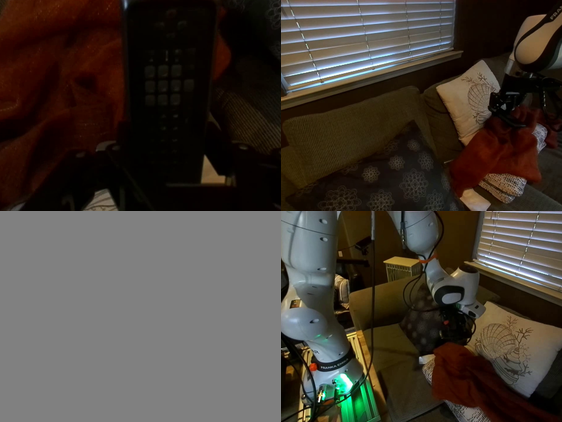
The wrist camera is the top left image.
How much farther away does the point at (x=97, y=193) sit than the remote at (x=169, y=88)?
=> About 17.2 centimetres
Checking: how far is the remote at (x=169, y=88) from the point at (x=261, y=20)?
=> About 37.0 centimetres
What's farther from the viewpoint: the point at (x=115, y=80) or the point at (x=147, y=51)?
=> The point at (x=115, y=80)
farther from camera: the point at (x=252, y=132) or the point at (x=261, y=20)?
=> The point at (x=252, y=132)
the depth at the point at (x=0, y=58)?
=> About 29.6 centimetres
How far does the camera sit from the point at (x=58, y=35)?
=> About 30.3 centimetres
